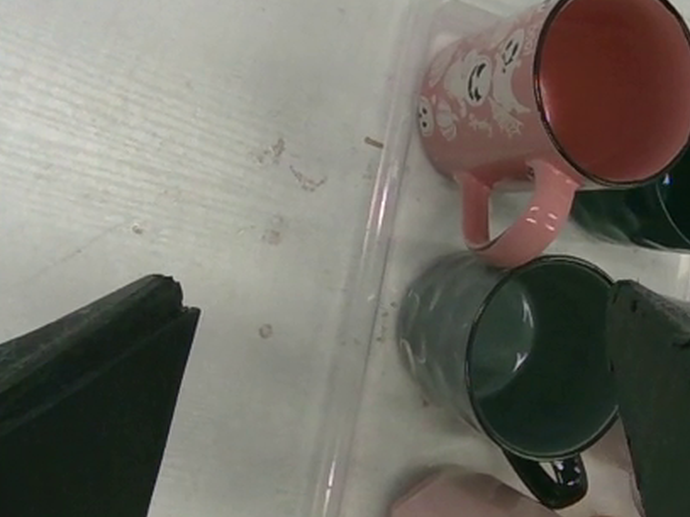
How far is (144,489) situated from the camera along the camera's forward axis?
13.5cm

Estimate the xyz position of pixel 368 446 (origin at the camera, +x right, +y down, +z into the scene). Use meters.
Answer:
(0.013, 0.097, 0.388)

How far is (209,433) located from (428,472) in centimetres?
11.9

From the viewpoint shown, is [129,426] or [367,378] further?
[367,378]

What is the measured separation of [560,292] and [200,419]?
0.184 m

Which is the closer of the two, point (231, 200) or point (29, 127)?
point (29, 127)

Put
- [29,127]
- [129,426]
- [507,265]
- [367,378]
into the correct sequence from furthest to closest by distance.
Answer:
[367,378] > [29,127] > [507,265] > [129,426]

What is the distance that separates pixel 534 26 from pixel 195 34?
16.2 cm

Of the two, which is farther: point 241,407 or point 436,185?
point 436,185

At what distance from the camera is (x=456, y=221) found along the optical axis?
15.62 inches

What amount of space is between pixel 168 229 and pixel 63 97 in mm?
74

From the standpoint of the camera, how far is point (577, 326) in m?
0.359

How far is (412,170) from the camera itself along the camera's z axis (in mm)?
387

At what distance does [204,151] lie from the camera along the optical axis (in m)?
0.354

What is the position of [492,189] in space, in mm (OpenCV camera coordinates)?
(74, -35, 358)

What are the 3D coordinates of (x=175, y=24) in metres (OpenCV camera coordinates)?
(-0.079, -0.110, 0.346)

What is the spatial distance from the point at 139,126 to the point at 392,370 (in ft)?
0.573

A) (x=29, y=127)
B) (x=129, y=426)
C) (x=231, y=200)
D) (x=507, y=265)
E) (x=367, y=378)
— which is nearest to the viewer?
(x=129, y=426)

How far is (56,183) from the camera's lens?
33.5cm

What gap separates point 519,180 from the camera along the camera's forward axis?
1.069 feet

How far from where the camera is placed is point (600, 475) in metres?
0.435

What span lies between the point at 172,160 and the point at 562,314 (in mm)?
205

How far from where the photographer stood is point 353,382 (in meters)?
0.383
